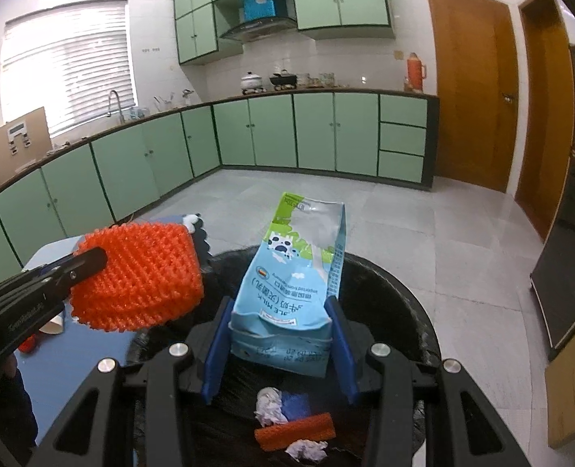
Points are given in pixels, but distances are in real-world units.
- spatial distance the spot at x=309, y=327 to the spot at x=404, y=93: 190.7cm.
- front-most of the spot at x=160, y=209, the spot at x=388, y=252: The spot at x=388, y=252.
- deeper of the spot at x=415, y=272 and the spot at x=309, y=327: The spot at x=415, y=272.
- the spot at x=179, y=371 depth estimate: 6.5cm.
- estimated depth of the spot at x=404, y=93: 144.8cm.
